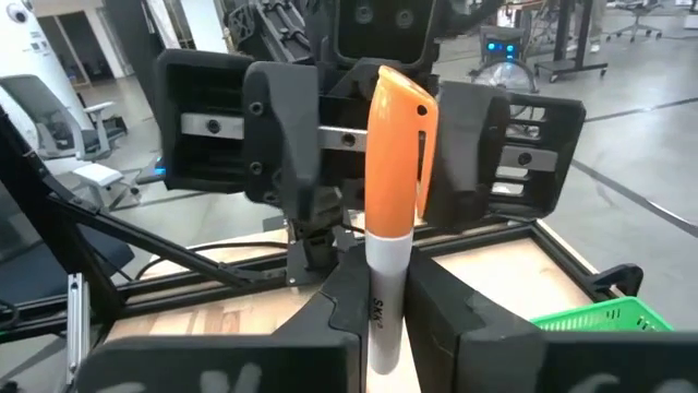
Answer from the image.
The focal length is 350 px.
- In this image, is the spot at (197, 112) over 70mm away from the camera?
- yes
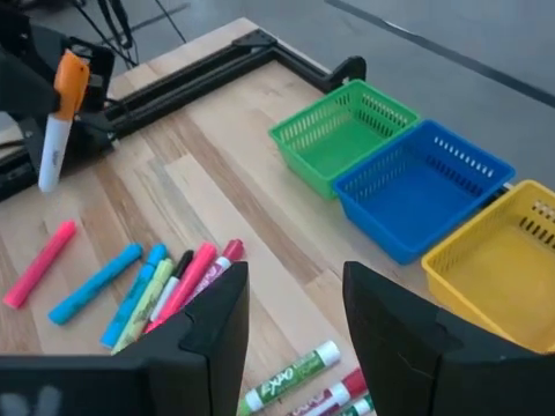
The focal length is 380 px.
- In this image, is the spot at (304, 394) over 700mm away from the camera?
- no
